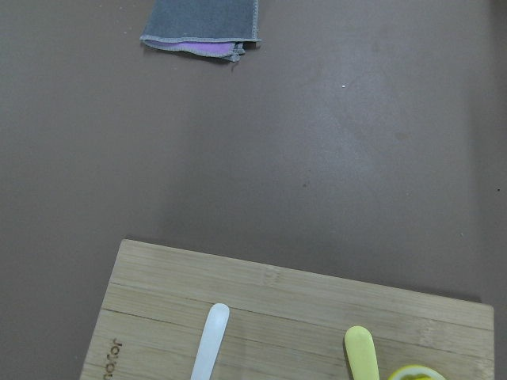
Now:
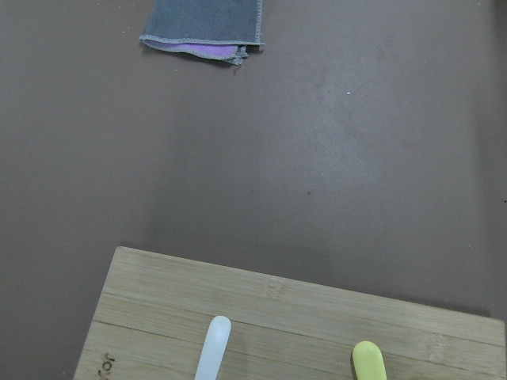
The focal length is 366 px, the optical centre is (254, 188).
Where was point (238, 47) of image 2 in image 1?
[235, 44]
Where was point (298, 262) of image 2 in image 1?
[294, 252]
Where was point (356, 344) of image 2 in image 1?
[348, 329]
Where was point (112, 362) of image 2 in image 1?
[120, 347]
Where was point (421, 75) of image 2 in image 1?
[415, 66]
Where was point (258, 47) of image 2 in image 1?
[255, 43]
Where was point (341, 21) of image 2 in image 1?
[336, 15]
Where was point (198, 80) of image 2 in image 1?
[197, 77]
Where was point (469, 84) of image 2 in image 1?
[464, 74]
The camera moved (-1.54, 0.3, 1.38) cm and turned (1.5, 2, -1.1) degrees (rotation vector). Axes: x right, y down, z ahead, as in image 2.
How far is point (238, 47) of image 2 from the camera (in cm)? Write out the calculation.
In image 1: (235, 44)
Lens distortion: small
Corrected for the turn = (235, 44) rotated by (-1.5, -2, 1.1) degrees = (225, 54)
Parallax in x = 225 − 238 = -13 px
Pixels from centre = 225 − 254 = -29 px
Depth = (focal length × move right − pixels from centre × move ahead) ÷ parallax = (366 × (-1.54) − (-29) × 1.38) ÷ (-13) = (-563.64 − (-40.02)) ÷ (-13) = -523.62 ÷ (-13) = 40.3 cm
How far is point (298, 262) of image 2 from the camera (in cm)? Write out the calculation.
In image 1: (294, 252)
Lens distortion: small
Corrected for the turn = (294, 252) rotated by (-1.5, -2, 1.1) degrees = (280, 262)
Parallax in x = 280 − 298 = -18 px
Pixels from centre = 280 − 254 = 26 px
Depth = (focal length × move right − pixels from centre × move ahead) ÷ parallax = (366 × (-1.54) − 26 × 1.38) ÷ (-18) = (-563.64 − 35.88) ÷ (-18) = -599.52 ÷ (-18) = 33.3 cm
